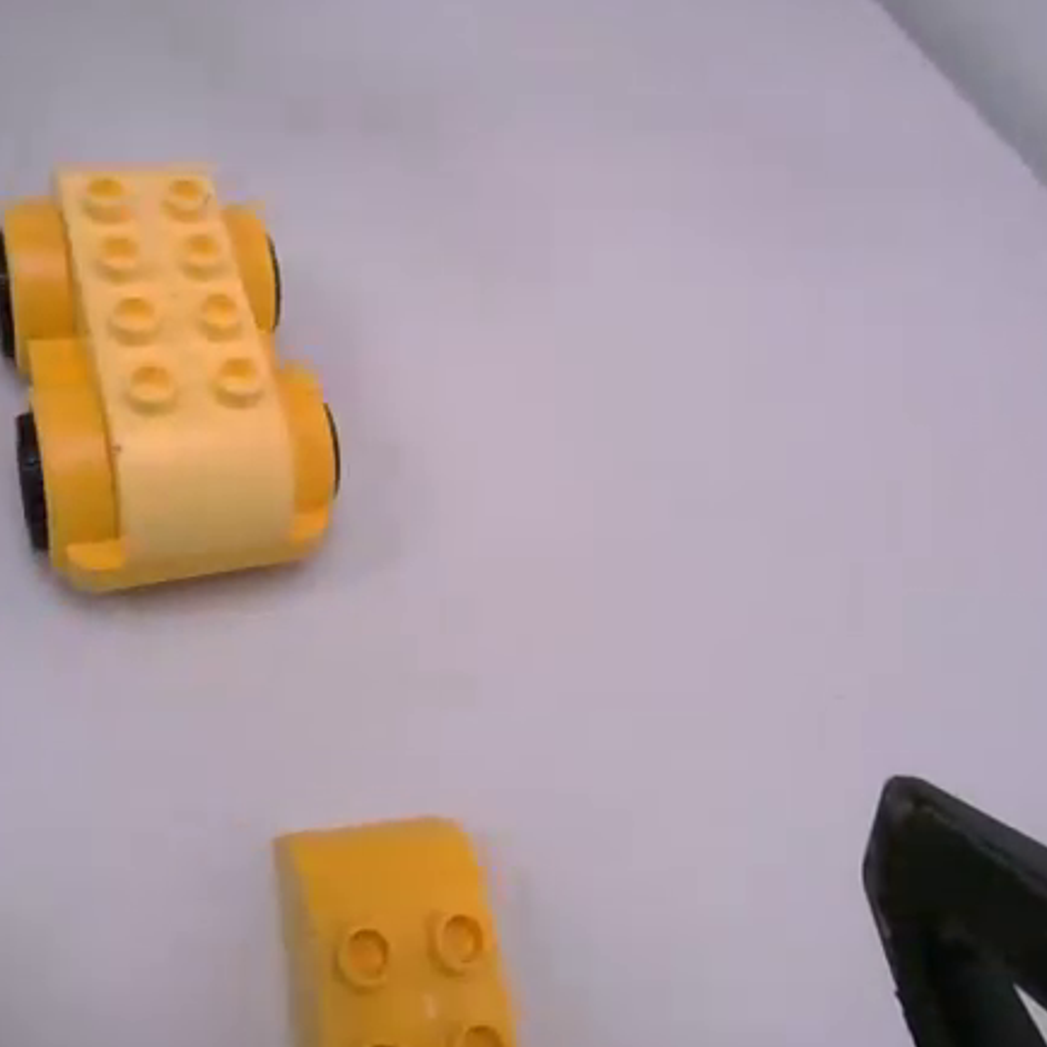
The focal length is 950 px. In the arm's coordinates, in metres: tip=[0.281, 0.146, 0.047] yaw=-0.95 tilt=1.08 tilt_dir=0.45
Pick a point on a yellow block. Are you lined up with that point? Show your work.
Yellow block: at (387, 915)
Where the gripper would land if it went straight down: (258, 964)
Offset right in the image ≈ 0.017 m
Offset up in the image ≈ 0.005 m
Image right, in the arm's axes = (cos(yaw), sin(yaw)) = (cos(-0.95), sin(-0.95)) = (0.582, -0.813)
Image up, in the arm's axes = (-sin(yaw), cos(yaw)) = (0.813, 0.582)
Move = offset right × image right + offset up × image up = 0.017 × (0.582, -0.813) + 0.005 × (0.813, 0.582) = (0.014, -0.011) m
Target = tip + move = (0.281, 0.146) + (0.014, -0.011) = (0.295, 0.135) m
Length of the move = √(0.014² + (-0.011)²) = 0.018 m
Lined up (within 0.02 m)? 0.018 < 0.02, so yes
